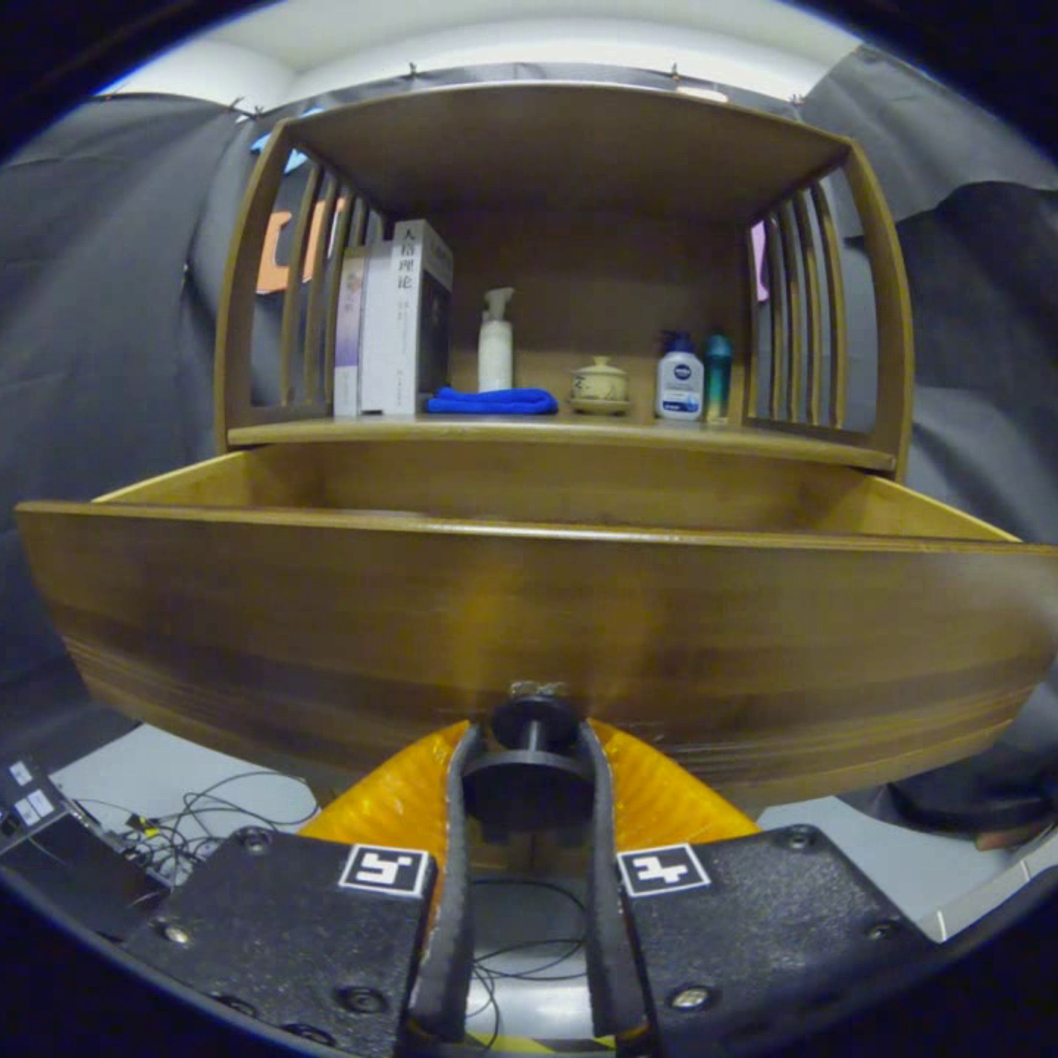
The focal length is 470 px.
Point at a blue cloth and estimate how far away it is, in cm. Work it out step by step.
Position in the image: (506, 401)
Endpoints: (428, 400), (556, 400)
Size in pixels = 556 − 428 = 128 px
Real size ≈ 14.1 cm
Distance = focal length × real size ÷ size in pixels = 470 × 14.1 ÷ 128 = 51.8 cm
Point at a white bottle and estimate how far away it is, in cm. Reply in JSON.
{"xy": [494, 335], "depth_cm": 56.3}
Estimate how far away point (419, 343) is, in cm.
47.1
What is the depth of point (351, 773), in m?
0.150
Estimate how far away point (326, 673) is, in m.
0.138
